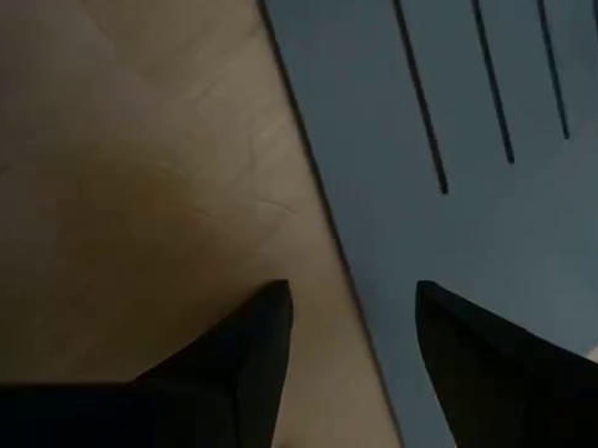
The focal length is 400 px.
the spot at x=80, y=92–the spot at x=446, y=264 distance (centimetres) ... 11
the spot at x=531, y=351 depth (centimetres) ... 6
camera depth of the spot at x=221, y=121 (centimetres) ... 10
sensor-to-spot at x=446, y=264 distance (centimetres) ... 13
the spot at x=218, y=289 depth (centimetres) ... 10
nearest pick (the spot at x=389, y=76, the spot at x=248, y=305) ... spot at x=248, y=305
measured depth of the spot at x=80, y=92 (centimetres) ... 9
